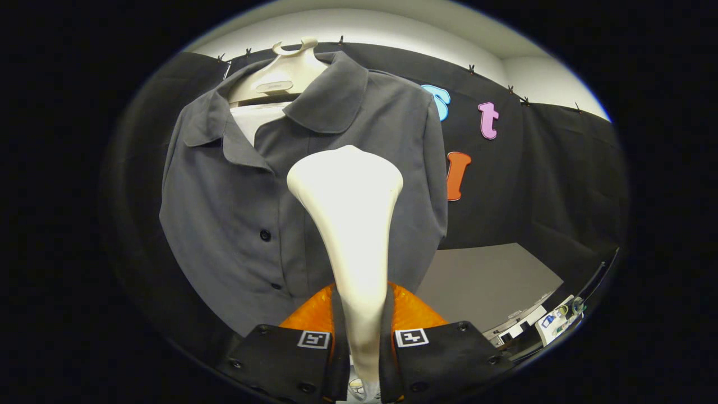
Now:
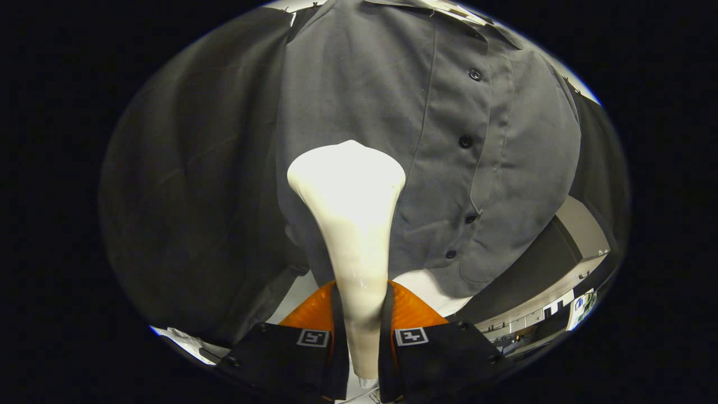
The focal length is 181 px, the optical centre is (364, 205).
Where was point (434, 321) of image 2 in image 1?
on the gripper
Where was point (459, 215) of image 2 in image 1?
hidden
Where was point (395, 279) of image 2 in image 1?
hidden
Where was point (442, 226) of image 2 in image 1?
hidden
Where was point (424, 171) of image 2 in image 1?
[254, 303]
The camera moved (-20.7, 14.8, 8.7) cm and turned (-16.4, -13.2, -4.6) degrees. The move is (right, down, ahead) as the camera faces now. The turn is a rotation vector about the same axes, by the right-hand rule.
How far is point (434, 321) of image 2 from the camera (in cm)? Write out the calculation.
In image 1: it moves with the camera, so can't triangulate
Depth ≈ 7.4 cm
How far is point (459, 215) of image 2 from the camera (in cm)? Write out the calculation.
In image 1: hidden, so can't triangulate
Depth ≈ 22.4 cm
